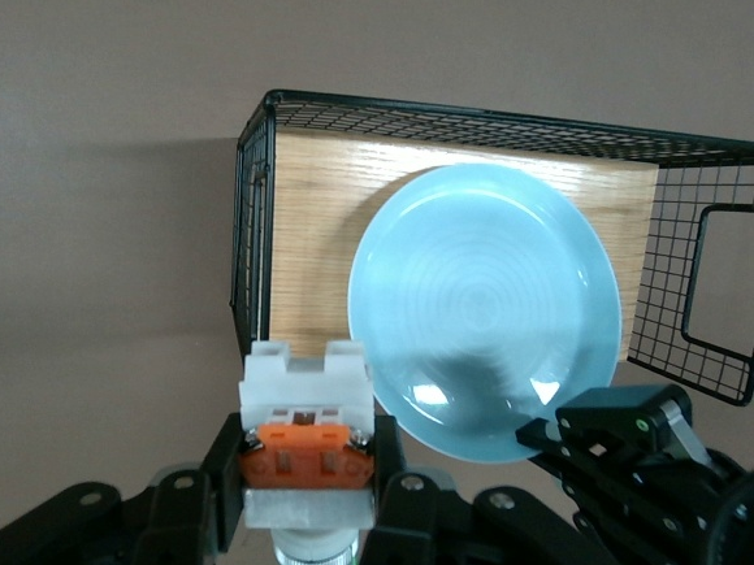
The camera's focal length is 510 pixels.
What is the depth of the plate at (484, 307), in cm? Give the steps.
True span: about 18.3 cm
Edges: (381, 404), (579, 213)
Apparent span = sqrt((579 - 381)^2 + (404 - 213)^2) = 275 px
Distance = focal length * true span / apparent span = 510 * 18.3 / 275 = 33.9 cm
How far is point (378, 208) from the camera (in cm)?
32.5
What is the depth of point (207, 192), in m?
0.449
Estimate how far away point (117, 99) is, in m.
0.419
